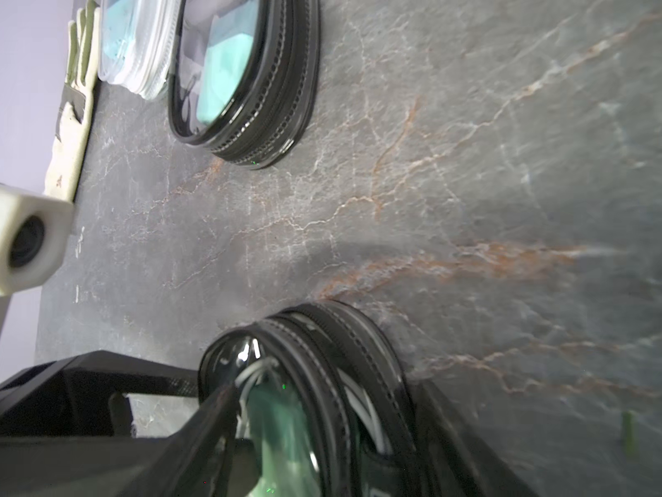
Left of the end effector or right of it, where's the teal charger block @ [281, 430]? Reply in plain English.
Left, I think.

